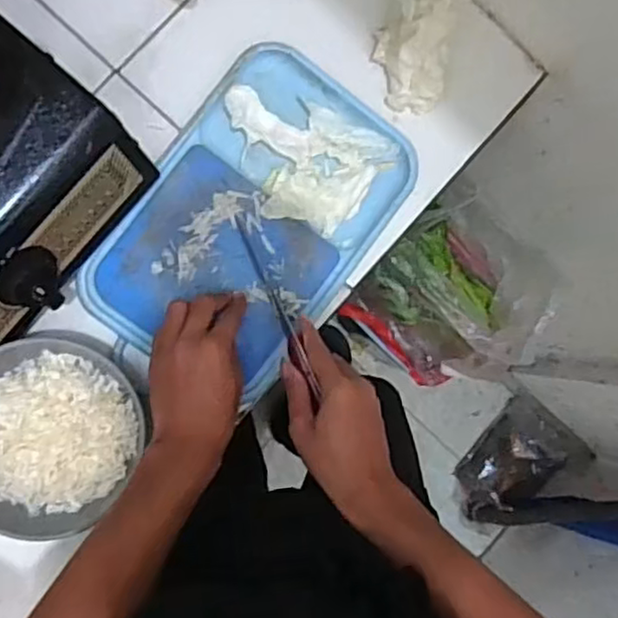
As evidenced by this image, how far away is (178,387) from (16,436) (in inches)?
5.98

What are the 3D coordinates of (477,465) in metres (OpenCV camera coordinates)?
(0.368, 0.345, 1.454)

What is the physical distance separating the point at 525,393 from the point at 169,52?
1074 millimetres

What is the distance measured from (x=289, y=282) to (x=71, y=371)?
0.205 m

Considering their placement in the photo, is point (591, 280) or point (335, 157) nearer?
point (335, 157)

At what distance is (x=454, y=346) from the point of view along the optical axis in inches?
41.70

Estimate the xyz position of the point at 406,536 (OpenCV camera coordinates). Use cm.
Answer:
(7.1, 16.5, 47.6)

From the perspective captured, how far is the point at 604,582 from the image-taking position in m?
1.159

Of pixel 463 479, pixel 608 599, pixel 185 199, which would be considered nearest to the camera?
pixel 185 199

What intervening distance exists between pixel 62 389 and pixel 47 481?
3.00 inches

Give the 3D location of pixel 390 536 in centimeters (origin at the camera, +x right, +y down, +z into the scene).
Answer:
(5.9, 16.5, 47.6)

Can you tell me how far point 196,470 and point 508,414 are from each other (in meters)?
1.128

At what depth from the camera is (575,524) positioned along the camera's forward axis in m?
1.258

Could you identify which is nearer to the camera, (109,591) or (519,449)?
(109,591)

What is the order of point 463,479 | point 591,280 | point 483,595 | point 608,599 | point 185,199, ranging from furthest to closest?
point 463,479 → point 608,599 → point 591,280 → point 185,199 → point 483,595

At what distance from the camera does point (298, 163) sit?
24.51 inches

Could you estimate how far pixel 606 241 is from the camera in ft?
3.299

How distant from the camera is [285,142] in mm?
613

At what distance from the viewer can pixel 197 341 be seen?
513 millimetres

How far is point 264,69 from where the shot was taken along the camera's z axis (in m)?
0.618

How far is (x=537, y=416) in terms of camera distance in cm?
146.6

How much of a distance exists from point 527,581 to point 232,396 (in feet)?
3.457

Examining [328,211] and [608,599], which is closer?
[328,211]
